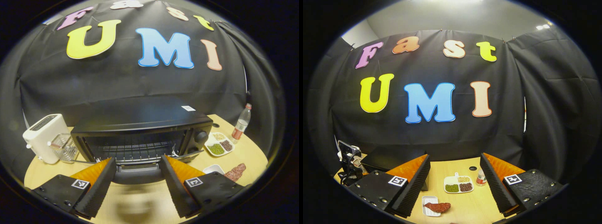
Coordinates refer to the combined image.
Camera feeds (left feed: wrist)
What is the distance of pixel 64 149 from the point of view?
22.4 centimetres

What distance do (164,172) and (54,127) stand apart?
417mm

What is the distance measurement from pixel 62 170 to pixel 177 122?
43.6 centimetres

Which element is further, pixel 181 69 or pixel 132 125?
pixel 181 69

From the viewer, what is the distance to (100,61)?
15.15 inches

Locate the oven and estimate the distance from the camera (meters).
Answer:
(141, 130), 0.182 meters

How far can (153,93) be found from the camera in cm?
51.5

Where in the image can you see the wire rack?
[135, 149]

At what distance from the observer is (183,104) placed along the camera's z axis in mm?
318

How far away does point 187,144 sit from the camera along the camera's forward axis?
9.36 inches

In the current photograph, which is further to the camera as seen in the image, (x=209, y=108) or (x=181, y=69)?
(x=209, y=108)

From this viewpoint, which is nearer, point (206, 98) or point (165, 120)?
point (165, 120)

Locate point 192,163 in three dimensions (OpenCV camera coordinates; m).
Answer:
(0.161, 0.205, 0.292)

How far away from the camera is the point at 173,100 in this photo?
36.3cm

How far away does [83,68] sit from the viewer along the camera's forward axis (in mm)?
370

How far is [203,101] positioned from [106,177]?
0.693 meters

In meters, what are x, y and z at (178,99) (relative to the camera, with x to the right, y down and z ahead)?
(0.116, -0.054, 0.374)

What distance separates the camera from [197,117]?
0.227 metres

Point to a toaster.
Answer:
(45, 141)

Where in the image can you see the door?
(137, 176)

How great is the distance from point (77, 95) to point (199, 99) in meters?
0.733
